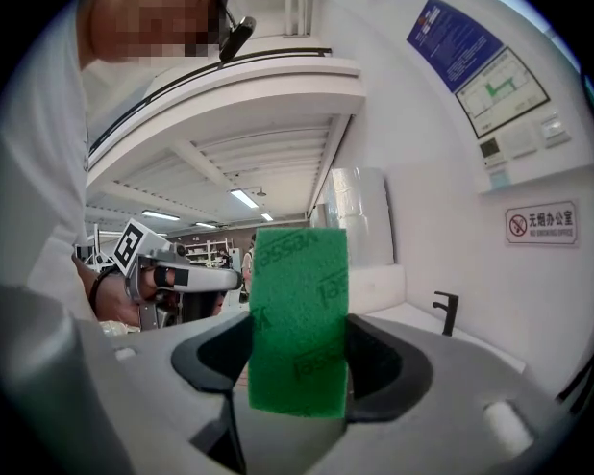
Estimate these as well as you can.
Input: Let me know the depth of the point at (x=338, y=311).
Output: 9.8 cm
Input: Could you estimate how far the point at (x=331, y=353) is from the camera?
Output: 9.1 cm
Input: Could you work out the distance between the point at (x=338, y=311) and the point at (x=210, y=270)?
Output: 14.0 cm
